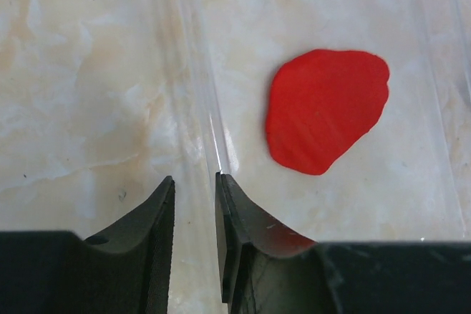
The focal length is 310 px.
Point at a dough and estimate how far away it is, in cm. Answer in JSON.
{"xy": [326, 110], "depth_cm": 21.8}
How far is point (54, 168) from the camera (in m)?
0.155
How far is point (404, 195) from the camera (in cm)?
24.6
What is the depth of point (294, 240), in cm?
8.0
